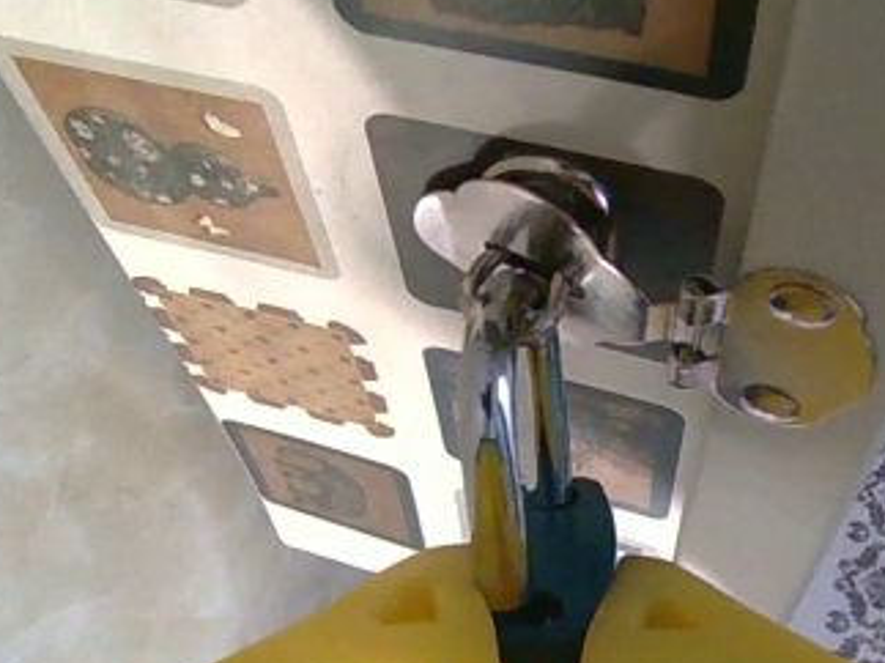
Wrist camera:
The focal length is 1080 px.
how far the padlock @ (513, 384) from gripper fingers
about 0.025 meters
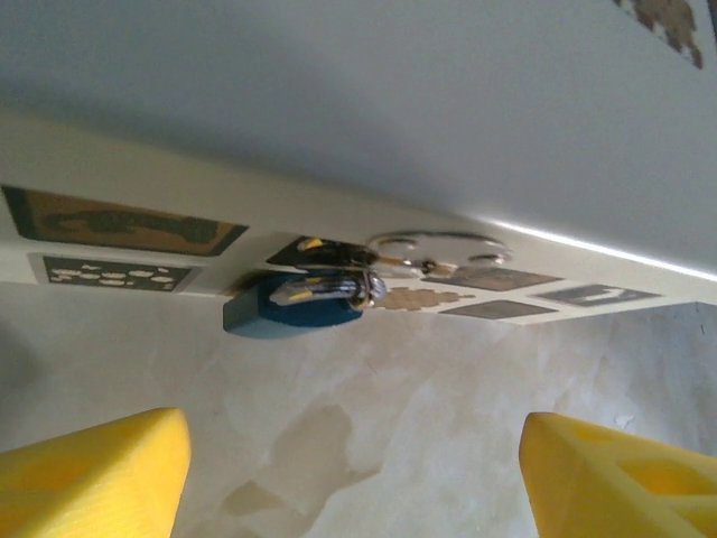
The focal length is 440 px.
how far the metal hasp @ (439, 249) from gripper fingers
about 0.051 meters
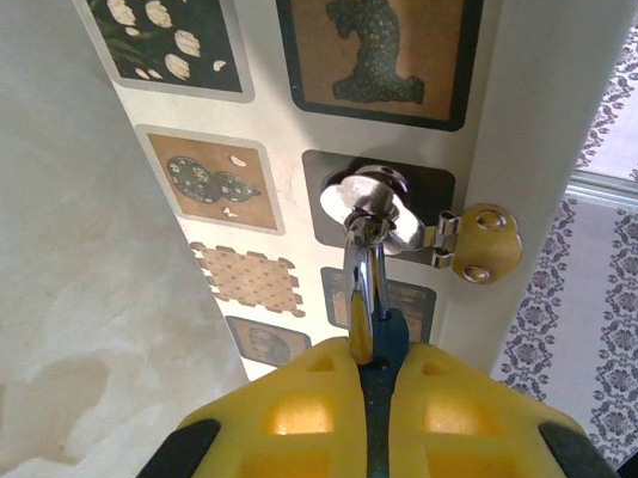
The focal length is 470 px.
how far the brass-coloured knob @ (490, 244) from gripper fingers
about 0.034 meters
